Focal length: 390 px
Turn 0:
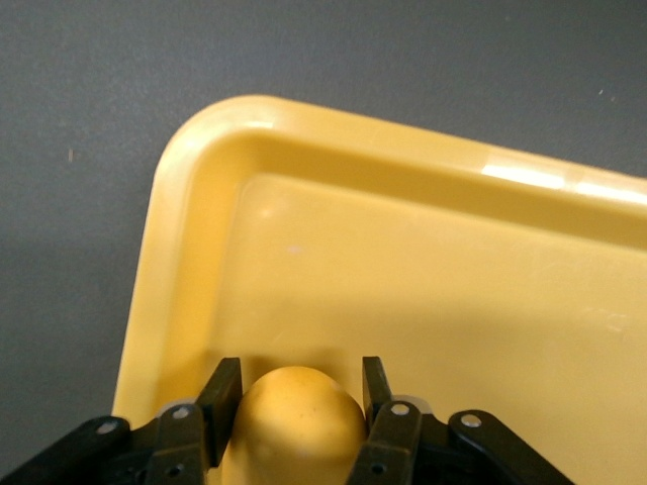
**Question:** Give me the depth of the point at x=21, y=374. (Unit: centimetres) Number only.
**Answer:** 16.9

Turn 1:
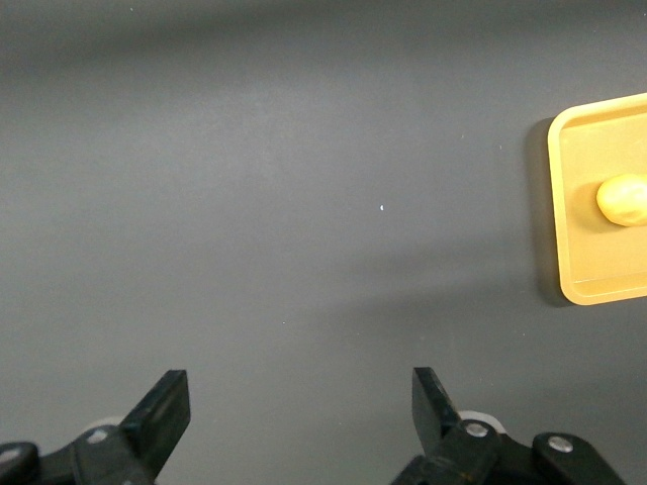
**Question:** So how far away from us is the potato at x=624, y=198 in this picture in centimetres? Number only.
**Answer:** 49.1

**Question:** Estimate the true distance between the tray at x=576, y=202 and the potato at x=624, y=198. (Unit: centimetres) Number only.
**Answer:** 5.3

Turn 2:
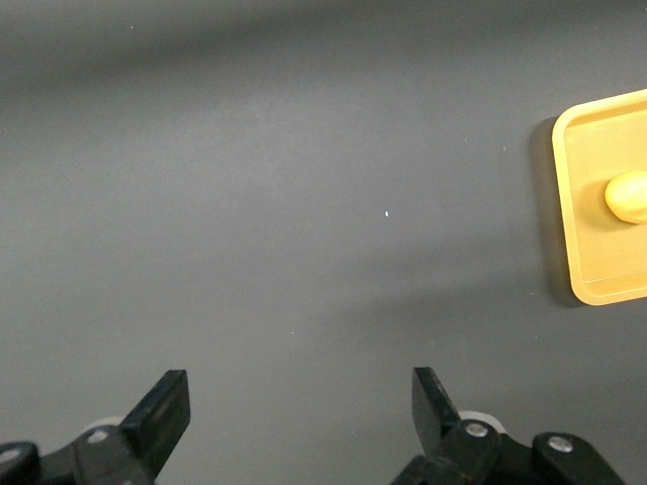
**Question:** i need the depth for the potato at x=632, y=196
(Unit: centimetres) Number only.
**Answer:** 48.3

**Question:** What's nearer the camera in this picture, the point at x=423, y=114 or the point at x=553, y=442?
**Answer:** point at x=553, y=442

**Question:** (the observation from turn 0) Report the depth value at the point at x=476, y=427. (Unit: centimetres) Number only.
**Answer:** 10.4

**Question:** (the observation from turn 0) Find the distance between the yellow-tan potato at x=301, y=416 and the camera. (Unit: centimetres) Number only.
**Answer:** 12.4

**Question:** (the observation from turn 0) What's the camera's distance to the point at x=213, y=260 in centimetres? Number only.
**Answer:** 16.4

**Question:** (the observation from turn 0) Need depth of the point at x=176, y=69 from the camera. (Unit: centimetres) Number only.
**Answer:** 16.8

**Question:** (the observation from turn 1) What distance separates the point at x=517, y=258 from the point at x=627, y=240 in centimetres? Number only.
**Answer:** 15.0

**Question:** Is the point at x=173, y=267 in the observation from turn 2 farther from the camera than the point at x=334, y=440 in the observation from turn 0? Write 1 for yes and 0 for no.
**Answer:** 1

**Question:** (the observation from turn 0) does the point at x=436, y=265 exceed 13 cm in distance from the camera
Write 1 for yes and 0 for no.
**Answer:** 1

